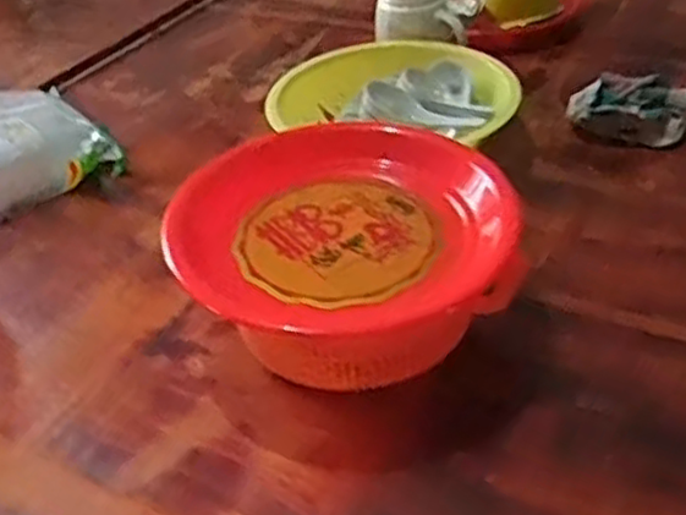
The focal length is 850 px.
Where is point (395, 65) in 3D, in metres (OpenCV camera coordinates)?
(0.058, -0.213, 0.939)

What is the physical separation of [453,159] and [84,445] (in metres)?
0.357

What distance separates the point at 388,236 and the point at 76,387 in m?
0.268

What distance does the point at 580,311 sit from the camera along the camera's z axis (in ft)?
2.221

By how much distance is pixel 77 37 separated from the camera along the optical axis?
46.69 inches

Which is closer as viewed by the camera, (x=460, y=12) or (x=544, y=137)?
(x=544, y=137)

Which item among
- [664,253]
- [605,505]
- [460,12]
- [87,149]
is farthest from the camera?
[460,12]

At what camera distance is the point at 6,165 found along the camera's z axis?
0.836 metres

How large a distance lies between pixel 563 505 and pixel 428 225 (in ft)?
0.729

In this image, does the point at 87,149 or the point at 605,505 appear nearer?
the point at 605,505

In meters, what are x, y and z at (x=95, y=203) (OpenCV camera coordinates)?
(-0.252, -0.055, 0.868)

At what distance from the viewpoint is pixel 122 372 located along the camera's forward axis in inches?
26.11

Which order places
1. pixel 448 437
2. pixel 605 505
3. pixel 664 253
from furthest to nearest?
pixel 664 253 → pixel 448 437 → pixel 605 505

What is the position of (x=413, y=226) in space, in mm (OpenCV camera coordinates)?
(54, -23, 643)

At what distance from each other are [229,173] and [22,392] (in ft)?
0.768

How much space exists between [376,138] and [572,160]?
0.269 m

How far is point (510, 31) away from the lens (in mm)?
1073

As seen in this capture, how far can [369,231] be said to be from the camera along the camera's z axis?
640mm

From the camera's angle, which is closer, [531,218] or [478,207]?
[478,207]

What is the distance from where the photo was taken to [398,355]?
23.04 inches

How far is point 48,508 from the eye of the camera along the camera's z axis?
0.570m

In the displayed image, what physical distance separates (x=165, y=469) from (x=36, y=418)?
0.124m

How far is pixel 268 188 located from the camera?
0.692 m
